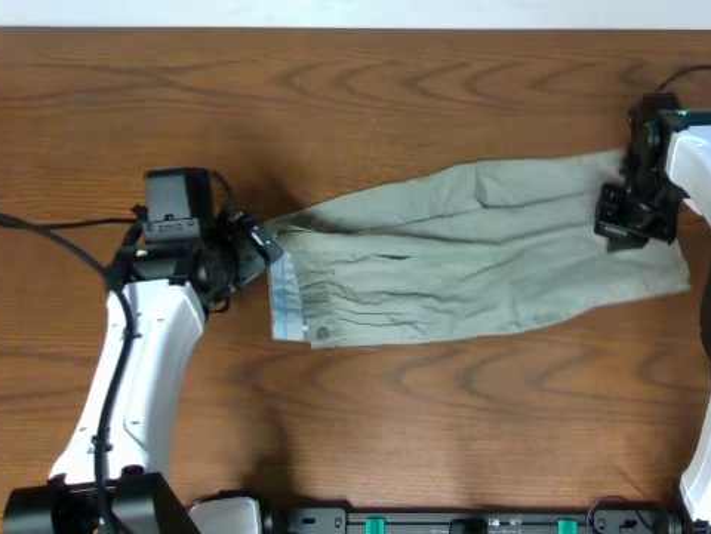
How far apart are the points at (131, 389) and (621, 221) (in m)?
0.619
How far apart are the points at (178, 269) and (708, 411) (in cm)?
49.6
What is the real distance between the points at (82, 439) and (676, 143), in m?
0.583
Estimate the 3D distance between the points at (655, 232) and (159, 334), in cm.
61.6
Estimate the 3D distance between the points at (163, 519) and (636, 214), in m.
0.633
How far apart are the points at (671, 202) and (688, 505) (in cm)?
33.7
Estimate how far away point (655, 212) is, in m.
0.822
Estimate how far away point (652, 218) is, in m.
0.830
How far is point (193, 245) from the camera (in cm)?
57.2
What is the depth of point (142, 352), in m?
0.490
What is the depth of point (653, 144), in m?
0.719
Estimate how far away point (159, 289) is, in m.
0.535
